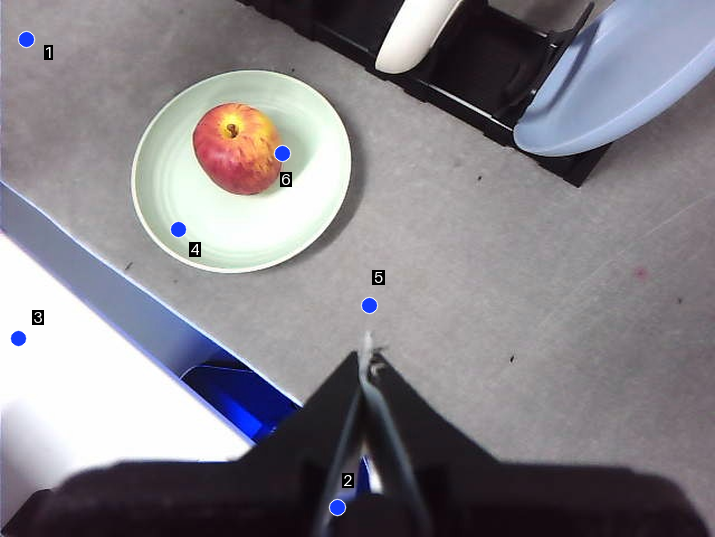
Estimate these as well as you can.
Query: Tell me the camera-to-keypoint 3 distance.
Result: 44.3 centimeters.
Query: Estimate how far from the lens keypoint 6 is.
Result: 44.6 centimeters.
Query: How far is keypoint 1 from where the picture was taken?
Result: 53.8 centimeters.
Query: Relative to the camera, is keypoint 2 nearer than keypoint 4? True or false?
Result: True.
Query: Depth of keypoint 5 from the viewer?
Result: 43.8 centimeters.
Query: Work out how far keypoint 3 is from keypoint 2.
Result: 48.1 centimeters.
